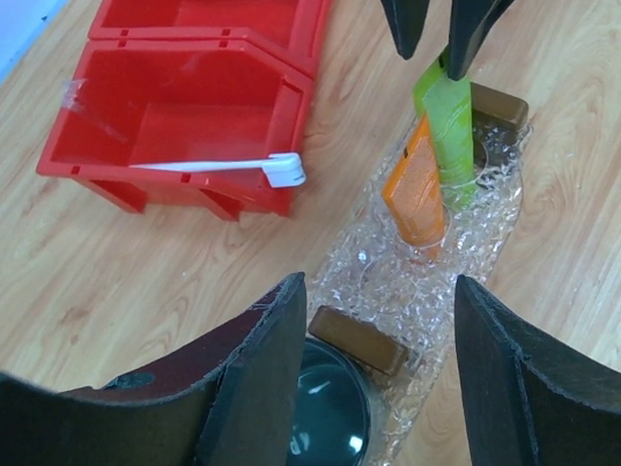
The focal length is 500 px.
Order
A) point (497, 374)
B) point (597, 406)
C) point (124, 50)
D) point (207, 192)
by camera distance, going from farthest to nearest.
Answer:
point (124, 50), point (207, 192), point (497, 374), point (597, 406)

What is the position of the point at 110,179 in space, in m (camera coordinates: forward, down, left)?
(0.381, -0.038, 0.141)

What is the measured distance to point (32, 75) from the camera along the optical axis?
55.3cm

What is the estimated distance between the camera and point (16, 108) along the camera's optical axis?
0.54 metres

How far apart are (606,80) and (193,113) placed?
35.8cm

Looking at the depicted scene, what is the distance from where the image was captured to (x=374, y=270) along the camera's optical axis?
376 millimetres

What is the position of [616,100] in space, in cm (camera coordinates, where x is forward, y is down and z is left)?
(36.3, -10.6, -24.2)

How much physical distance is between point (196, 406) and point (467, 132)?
0.25m

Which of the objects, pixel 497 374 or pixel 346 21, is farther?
pixel 346 21

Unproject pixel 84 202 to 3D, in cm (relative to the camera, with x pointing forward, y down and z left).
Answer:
(47.8, -2.7, 19.9)

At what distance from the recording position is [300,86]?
40.6cm

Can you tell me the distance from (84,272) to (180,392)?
421 millimetres

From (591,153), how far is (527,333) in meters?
0.32

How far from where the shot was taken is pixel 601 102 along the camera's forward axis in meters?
0.37

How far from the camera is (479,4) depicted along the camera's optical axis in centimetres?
17.7

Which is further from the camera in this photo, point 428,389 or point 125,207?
point 125,207

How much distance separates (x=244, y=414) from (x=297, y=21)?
1.292 ft

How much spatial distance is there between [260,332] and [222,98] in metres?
0.39

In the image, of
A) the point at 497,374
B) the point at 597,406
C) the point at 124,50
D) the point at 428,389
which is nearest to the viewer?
the point at 597,406

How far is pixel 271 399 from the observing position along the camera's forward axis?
102 millimetres

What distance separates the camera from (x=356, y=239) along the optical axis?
0.39 meters

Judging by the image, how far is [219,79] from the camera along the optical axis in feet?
1.41

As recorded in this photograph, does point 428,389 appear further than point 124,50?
No
